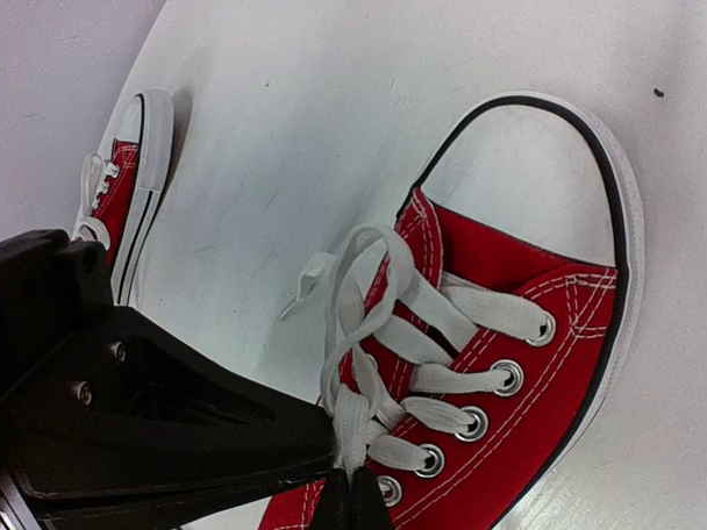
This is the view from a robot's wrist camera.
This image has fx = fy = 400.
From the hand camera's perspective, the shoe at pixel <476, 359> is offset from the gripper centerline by 2.1 cm up.
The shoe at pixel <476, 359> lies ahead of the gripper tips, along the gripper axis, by 2.3 cm.
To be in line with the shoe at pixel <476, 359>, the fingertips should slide 3.2 cm to the right.
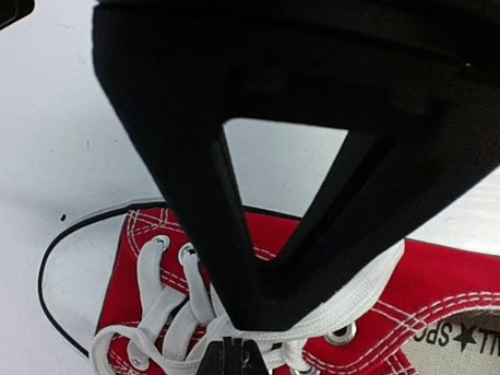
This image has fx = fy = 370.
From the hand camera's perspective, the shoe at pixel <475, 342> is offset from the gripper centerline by 2.2 cm down.
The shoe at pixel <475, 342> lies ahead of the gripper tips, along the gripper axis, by 0.9 cm.
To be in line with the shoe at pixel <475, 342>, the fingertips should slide 9.1 cm to the right.
